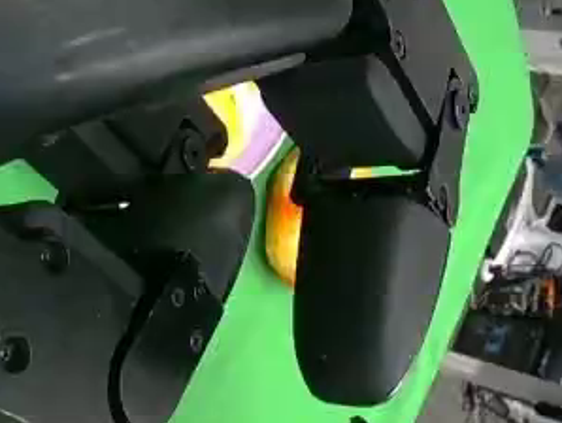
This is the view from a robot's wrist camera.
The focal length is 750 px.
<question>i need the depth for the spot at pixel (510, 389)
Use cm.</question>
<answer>That's 182.4 centimetres.</answer>
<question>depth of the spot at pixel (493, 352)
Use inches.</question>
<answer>It's about 105.2 inches away.</answer>
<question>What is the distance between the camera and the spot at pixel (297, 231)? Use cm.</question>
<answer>42.9 centimetres.</answer>
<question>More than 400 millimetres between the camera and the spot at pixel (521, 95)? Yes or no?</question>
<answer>Yes.</answer>
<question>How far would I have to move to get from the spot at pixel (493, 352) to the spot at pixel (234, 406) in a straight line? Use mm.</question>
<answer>Straight line: 2402 millimetres.</answer>
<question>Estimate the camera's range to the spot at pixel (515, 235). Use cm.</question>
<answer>282.9 centimetres or so.</answer>
